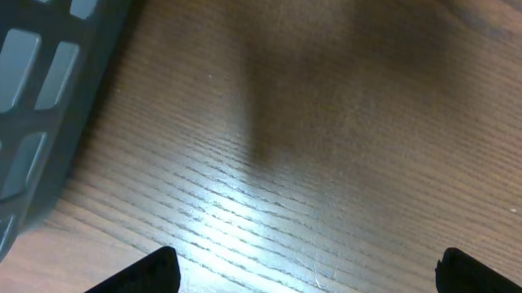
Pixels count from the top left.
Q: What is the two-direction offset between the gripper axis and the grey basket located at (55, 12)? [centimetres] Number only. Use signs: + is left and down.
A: (8.7, -6.7)
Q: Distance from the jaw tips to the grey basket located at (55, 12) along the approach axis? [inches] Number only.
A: 2.0
